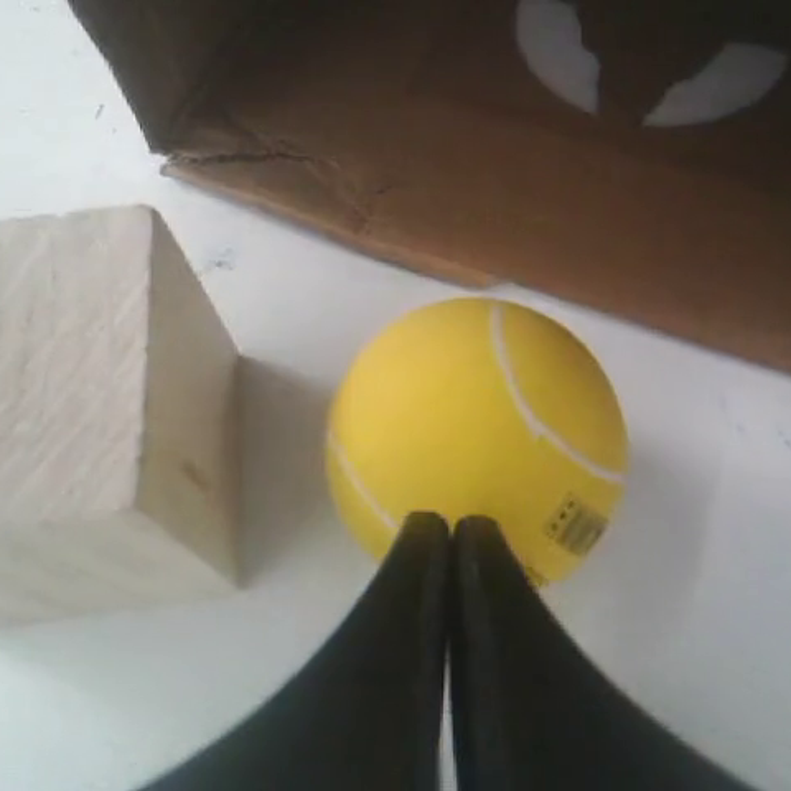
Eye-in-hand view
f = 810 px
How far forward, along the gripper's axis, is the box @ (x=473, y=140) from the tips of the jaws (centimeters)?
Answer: 14.5 cm
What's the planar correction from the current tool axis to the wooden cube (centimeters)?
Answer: 6.2 cm to the left, then 2.4 cm up
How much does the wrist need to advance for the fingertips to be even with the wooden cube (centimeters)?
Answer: 3.1 cm
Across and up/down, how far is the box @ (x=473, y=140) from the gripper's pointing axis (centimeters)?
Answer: 0.9 cm to the right, then 4.9 cm up
